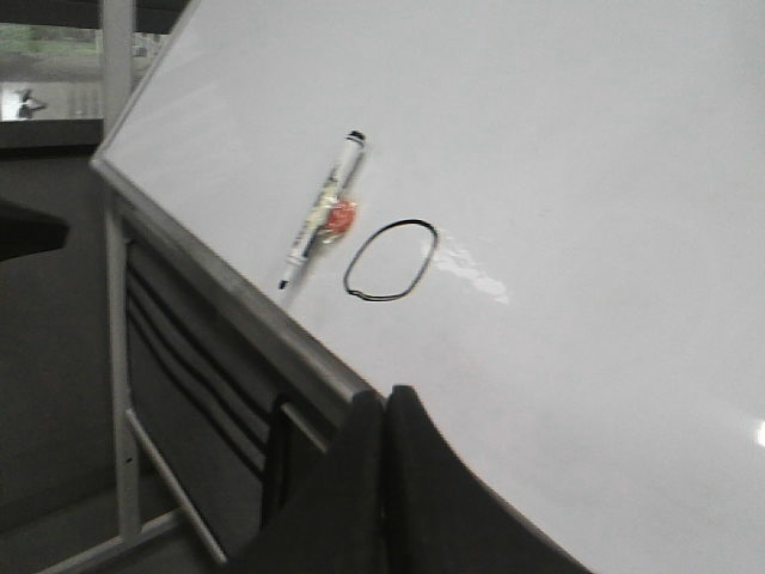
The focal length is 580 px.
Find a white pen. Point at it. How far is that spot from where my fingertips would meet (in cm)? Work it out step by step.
Where the fingertips would meet: pixel (390, 433), depth ≈ 11.7 cm
White pen: pixel (343, 168), depth ≈ 47.6 cm
Forward = object depth − fingertip depth = 47.6 − 11.7 = 35.9 cm
Right of the fingertips ≈ -3.6 cm
Down from the fingertips ≈ -11.9 cm
Total distance = √(forward² + right² + down²) = √(35.9² + (-3.6)² + (-11.9)²) = 38.0 cm
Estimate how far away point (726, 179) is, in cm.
31.0
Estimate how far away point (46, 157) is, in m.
0.905
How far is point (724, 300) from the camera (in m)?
0.294
